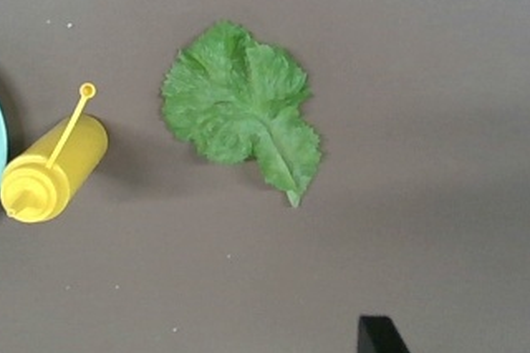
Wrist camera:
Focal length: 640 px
1. Once the picture is rotated 180 degrees, which would have the larger top-origin y pixel value, the yellow squeeze bottle at pixel (45, 176) or the lettuce leaf?
the lettuce leaf
2. Suppose an object were set at the exact midpoint of the lettuce leaf and the yellow squeeze bottle at pixel (45, 176). Would it show up right of the lettuce leaf in the image?
no
3. Of the yellow squeeze bottle at pixel (45, 176) or the lettuce leaf, which one would someone be wrong to call the one on the left in this photo?
the lettuce leaf
4. With a dark bar growing down from the image's top, would the lettuce leaf stay uncovered longer than the yellow squeeze bottle at pixel (45, 176)?
no
